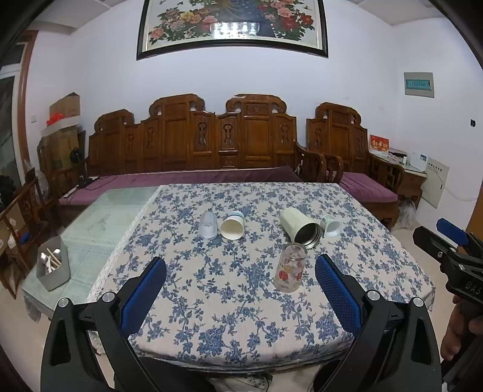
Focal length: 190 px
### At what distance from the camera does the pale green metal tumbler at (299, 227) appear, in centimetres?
47.1 cm

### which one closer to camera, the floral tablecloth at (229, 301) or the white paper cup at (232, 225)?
The floral tablecloth

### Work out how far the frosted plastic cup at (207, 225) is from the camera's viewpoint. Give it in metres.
0.538 m

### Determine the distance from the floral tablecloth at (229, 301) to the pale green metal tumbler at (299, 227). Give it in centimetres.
25.8 cm

